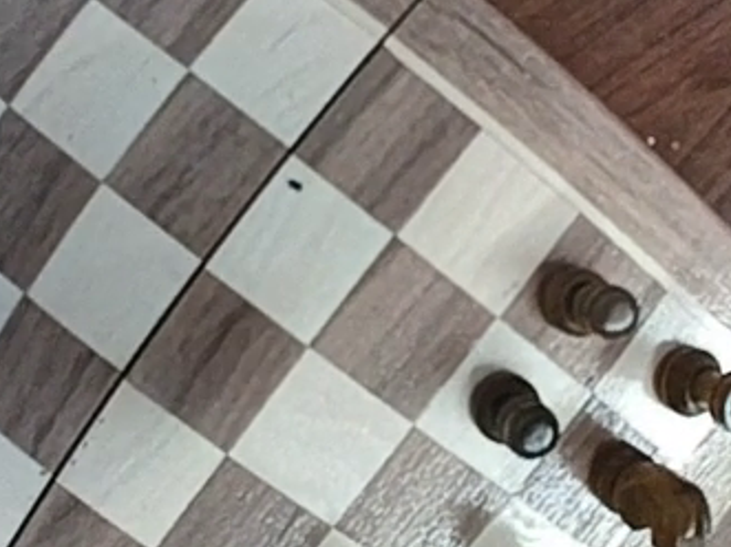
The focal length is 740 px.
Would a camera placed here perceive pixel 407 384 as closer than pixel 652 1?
Yes

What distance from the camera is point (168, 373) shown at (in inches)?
6.26

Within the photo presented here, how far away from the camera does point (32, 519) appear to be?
0.158 meters

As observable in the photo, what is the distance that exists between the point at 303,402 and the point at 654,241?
3.52 inches

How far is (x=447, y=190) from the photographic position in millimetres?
162

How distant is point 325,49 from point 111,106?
0.049 metres

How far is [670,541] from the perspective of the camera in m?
0.136

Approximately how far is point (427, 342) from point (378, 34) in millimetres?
69

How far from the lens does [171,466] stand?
16.0cm

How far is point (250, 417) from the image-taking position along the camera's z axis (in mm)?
161

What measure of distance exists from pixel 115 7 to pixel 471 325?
10.7cm

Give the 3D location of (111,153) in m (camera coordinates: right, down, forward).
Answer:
(-0.056, -0.026, 0.156)

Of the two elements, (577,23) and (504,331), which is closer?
(504,331)

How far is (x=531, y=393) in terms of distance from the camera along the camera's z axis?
0.151 meters

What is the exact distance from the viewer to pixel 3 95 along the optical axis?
153 mm

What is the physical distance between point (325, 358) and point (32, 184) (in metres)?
0.077

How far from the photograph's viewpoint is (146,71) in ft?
0.510

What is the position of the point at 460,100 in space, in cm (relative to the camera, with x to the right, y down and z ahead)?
(2.1, -3.8, 16.1)

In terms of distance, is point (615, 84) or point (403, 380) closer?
point (403, 380)

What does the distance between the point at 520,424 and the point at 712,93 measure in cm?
11.8

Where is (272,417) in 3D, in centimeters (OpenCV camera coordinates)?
(-2.1, 3.2, 16.1)
